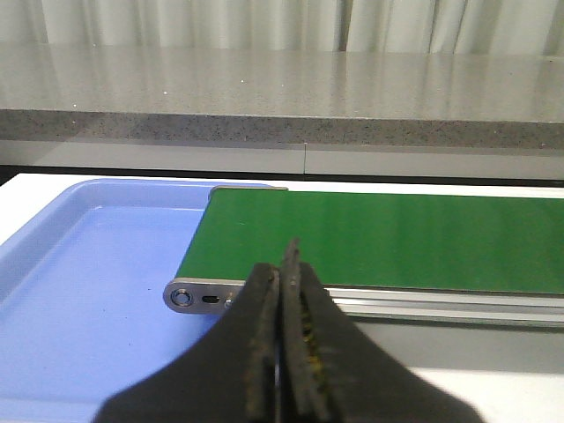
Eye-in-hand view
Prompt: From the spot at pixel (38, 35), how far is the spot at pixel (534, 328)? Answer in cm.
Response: 130.3

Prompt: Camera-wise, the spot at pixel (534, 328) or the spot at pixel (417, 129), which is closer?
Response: spot at pixel (534, 328)

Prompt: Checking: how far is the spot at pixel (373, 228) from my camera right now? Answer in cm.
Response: 37.3

